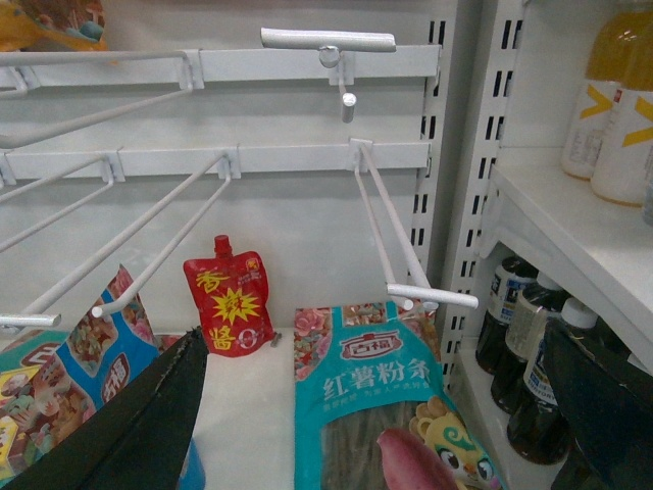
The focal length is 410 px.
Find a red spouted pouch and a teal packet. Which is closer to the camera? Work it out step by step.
Red spouted pouch: at (228, 283), depth ≈ 52.1 cm
Teal packet: at (372, 403), depth ≈ 43.5 cm
Comparison: 43.5 < 52.1
Closer: teal packet
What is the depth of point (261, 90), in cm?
44.3
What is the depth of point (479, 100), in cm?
47.5
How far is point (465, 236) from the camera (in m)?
0.562
